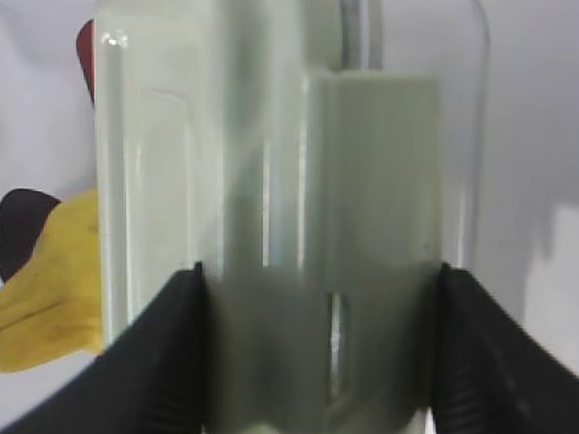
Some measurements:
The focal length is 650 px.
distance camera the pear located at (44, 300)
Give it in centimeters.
25.3 cm
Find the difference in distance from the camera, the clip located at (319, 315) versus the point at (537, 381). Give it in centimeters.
2.2 cm
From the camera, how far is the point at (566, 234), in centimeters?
15.5 cm
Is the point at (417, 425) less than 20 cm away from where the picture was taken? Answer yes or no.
yes
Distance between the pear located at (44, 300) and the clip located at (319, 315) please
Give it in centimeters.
17.9 cm
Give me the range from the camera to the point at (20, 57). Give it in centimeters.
31.1 cm
